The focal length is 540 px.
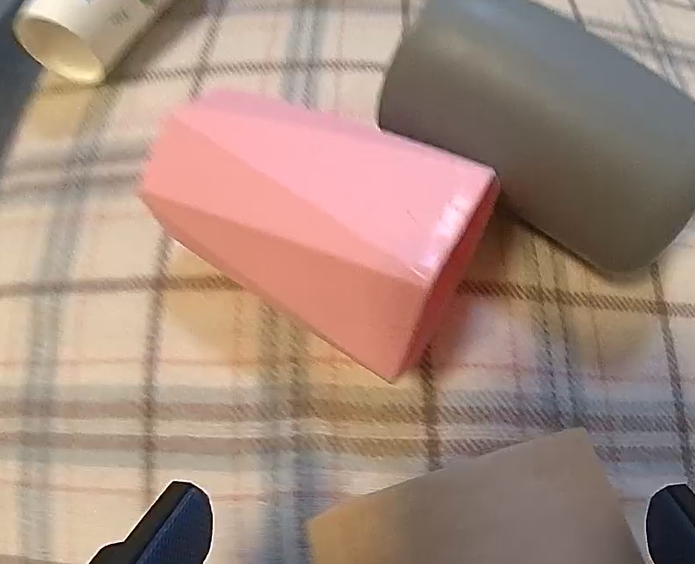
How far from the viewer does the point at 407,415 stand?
0.167 meters

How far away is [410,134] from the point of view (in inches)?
6.67

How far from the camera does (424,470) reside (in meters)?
0.160

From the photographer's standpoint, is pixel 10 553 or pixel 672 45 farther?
pixel 672 45

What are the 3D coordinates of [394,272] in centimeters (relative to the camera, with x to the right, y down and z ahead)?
(1.1, -0.2, 12.2)

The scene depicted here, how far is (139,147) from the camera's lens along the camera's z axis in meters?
0.212

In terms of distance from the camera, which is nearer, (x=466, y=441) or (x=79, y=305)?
(x=466, y=441)

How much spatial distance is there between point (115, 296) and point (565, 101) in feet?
0.535

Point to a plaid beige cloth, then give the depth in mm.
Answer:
[100, 368], 175 mm

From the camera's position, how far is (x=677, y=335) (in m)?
0.175

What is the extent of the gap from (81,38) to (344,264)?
0.166 metres

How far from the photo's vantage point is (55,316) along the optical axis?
183mm

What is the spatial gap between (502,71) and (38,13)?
0.191 metres

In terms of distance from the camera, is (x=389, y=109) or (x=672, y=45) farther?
(x=672, y=45)

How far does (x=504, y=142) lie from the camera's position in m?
0.151

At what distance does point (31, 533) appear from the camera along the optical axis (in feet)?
0.497

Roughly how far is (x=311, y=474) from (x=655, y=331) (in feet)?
0.439

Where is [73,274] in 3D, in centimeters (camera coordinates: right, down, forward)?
(-10.6, -0.5, 18.9)
